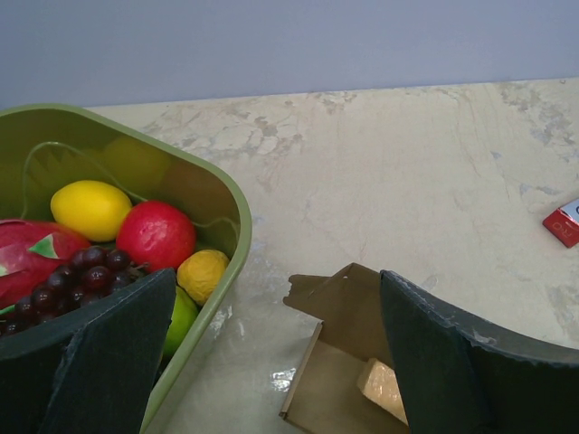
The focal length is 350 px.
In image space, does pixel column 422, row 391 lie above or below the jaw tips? Pixel column 422, row 391 appears below the jaw tips in the photo.
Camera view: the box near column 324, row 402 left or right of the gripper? My answer: right.
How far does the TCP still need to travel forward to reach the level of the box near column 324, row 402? Approximately 2.0 cm.
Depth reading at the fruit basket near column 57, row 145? I'd estimate 36.7 cm.
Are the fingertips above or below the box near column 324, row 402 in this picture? The fingertips appear above the box near column 324, row 402 in the picture.
